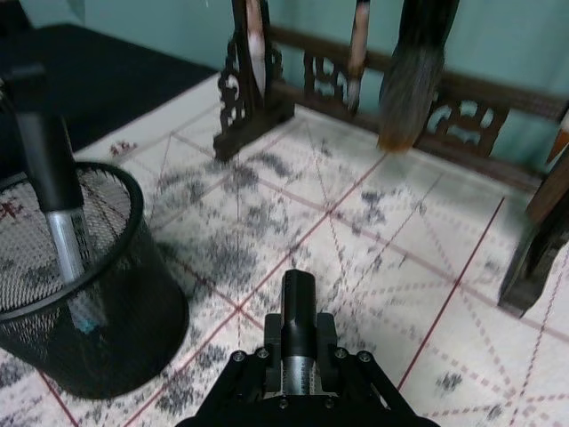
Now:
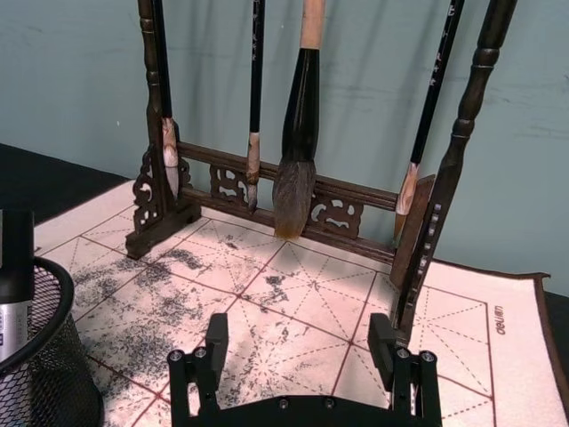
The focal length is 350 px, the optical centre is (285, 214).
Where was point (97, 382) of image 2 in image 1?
[183, 286]
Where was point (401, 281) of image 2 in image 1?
[542, 218]
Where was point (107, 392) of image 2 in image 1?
[192, 297]
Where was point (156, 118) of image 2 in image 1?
out of view
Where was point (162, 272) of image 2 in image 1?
[249, 178]
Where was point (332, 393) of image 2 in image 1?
[425, 340]
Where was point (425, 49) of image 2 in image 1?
out of view
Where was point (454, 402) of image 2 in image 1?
out of view
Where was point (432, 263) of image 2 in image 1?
out of view
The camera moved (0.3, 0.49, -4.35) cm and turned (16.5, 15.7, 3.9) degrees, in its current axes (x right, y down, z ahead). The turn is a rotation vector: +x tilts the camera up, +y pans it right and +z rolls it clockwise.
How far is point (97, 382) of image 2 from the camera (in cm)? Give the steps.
In image 1: (183, 286)
Lens distortion: small
Without the rotation = (183, 286) rotated by (-16.5, -15.7, -3.9) degrees = (55, 434)
Shift in y = 434 - 382 = 52 px
Pixels from centre = 434 - 214 = 220 px
Depth = (focal length · move down - pixels from centre · move ahead) / shift = (350 · 0.49 - 220 · (-4.35)) / 52 = (171.5 - (-957)) / 52 = 1128.5 / 52 = 21.7 cm
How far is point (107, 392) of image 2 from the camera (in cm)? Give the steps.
In image 1: (192, 297)
Lens distortion: small
Without the rotation = (192, 297) rotated by (-16.5, -15.7, -3.9) degrees = (68, 448)
Shift in y = 448 - 392 = 56 px
Pixels from centre = 448 - 214 = 234 px
Depth = (focal length · move down - pixels from centre · move ahead) / shift = (350 · 0.49 - 234 · (-4.35)) / 56 = (171.5 - (-1017.9)) / 56 = 1189.4 / 56 = 21.2 cm
